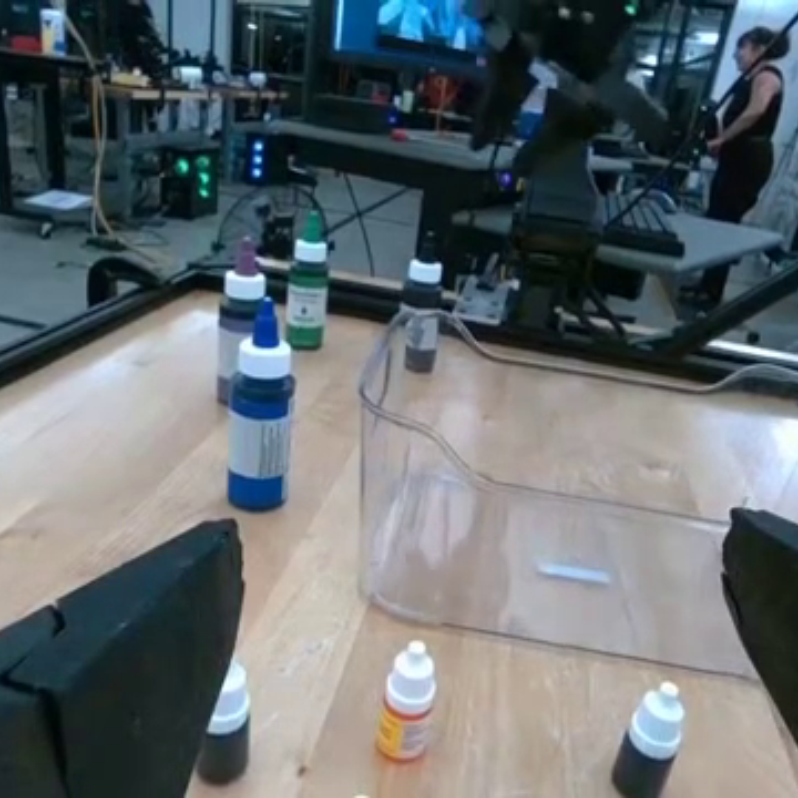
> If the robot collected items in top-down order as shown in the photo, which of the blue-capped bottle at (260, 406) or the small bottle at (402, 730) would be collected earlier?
the blue-capped bottle
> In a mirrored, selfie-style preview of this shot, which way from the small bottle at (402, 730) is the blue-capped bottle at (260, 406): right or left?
right
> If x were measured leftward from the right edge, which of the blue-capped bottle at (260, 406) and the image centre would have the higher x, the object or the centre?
the object
